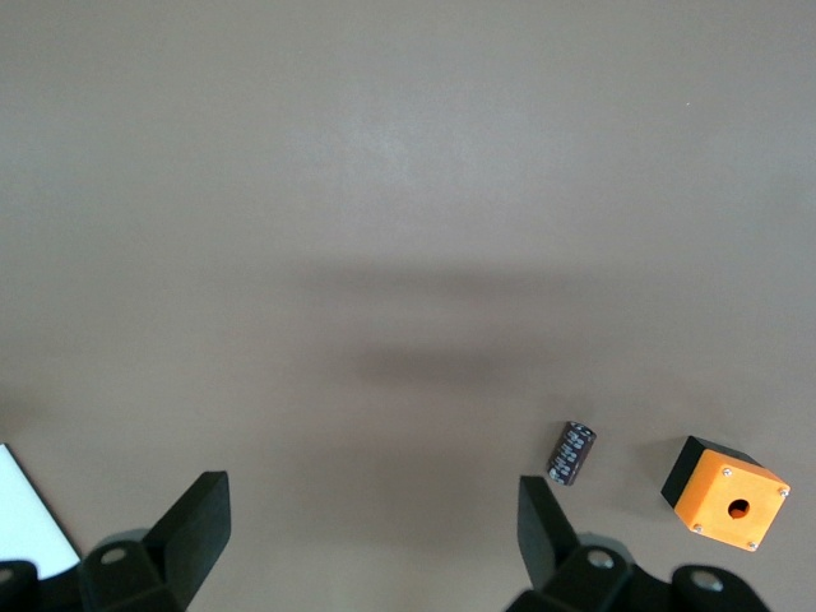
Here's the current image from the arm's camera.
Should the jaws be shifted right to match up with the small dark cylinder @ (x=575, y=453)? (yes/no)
Yes

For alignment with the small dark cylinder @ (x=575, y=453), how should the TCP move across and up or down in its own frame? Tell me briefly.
You'd move 184 millimeters to the right and 130 millimeters down.

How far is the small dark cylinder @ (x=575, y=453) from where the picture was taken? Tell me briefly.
Approximately 510 millimeters.

